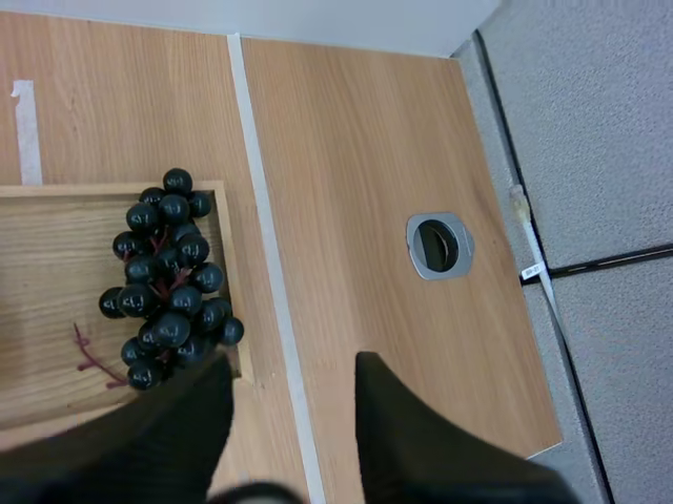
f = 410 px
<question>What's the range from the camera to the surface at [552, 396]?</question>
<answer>42.9cm.</answer>
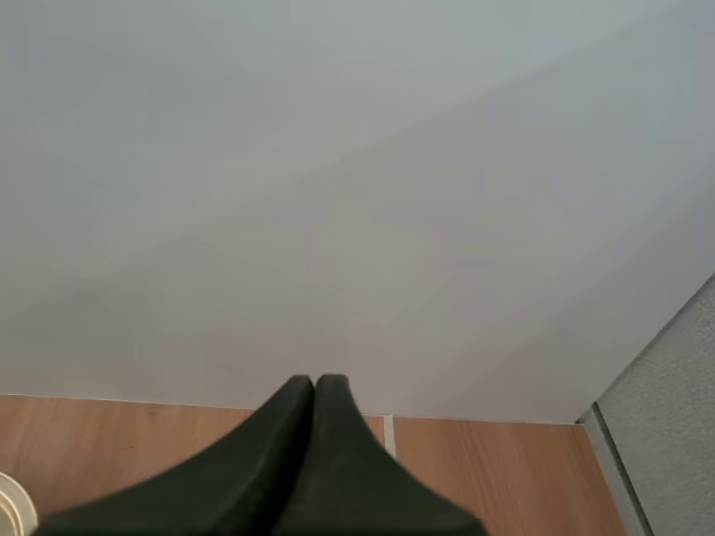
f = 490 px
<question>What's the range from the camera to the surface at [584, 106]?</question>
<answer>32.3cm.</answer>
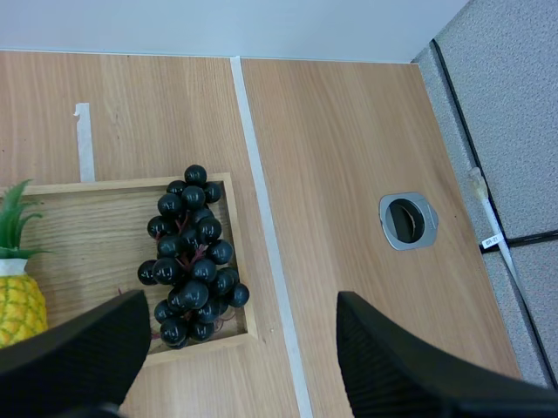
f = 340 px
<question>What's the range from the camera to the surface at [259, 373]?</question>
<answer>31.3cm.</answer>
